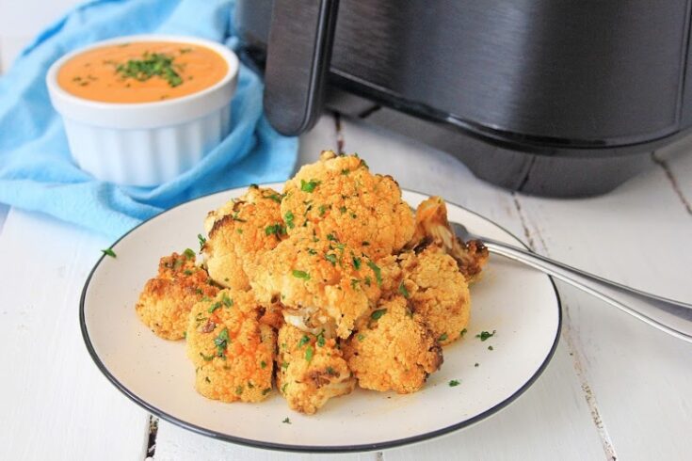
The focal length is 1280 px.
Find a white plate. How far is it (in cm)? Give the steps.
Pixel: (347, 414)
Edge pixels: (84, 339), (547, 361)
Size in pixels = √((547 − 84)² + (361 − 339)²) = 464 px
Real size ≈ 18.5 cm
Depth = focal length × real size ÷ size in pixels = 1280 × 18.5 ÷ 464 = 51.0 cm
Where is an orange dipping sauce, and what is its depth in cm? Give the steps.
Pixel: (142, 71)
Edge pixels: (57, 77), (227, 66)
Size in pixels = √((227 − 57)² + (77 − 66)²) = 170 px
Real size ≈ 9.3 cm
Depth = focal length × real size ÷ size in pixels = 1280 × 9.3 ÷ 170 = 70.0 cm
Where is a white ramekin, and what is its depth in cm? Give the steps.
Pixel: (146, 124)
Edge pixels: (67, 137), (229, 109)
Size in pixels = √((229 − 67)² + (137 − 109)²) = 164 px
Real size ≈ 8.7 cm
Depth = focal length × real size ÷ size in pixels = 1280 × 8.7 ÷ 164 = 67.9 cm
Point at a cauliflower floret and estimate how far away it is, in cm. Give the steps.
Pixel: (347, 205)
Edge pixels: (286, 182), (412, 230)
Size in pixels = √((412 − 286)² + (230 − 182)²) = 135 px
Real size ≈ 5.6 cm
Depth = focal length × real size ÷ size in pixels = 1280 × 5.6 ÷ 135 = 53.1 cm
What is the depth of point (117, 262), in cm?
55.9
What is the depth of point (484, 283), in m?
0.56
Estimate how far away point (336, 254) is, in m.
0.50
